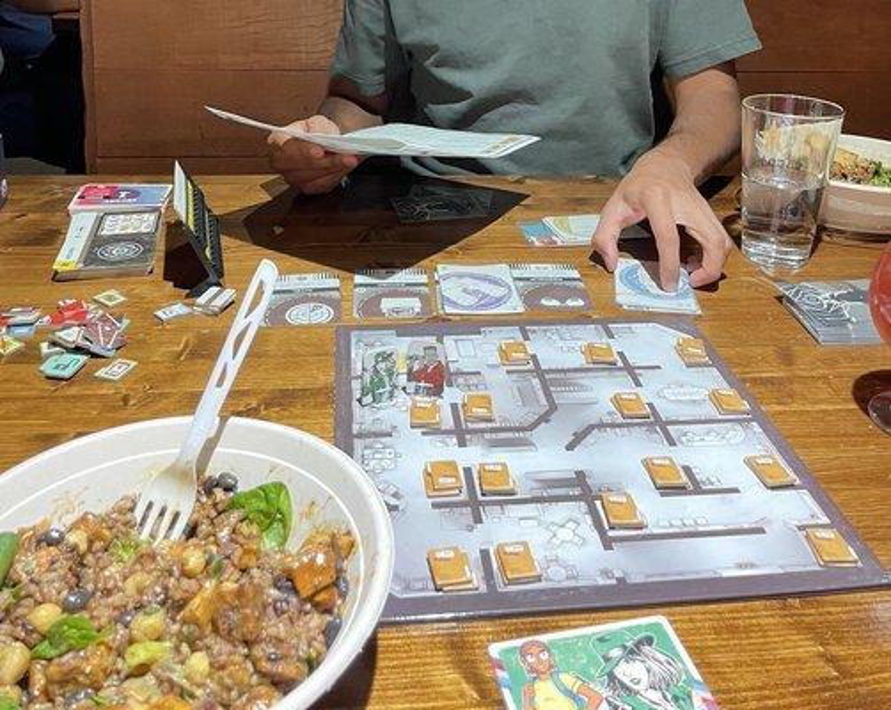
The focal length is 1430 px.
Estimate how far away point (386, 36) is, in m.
1.264
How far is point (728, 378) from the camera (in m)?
0.833
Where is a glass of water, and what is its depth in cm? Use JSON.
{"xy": [785, 176], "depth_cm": 98.2}
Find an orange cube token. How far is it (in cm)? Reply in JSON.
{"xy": [829, 547], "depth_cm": 69.1}
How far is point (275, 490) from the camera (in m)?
0.677
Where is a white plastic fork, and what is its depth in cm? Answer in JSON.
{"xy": [183, 476], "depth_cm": 67.9}
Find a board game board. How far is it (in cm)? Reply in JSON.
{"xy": [586, 474], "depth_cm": 74.0}
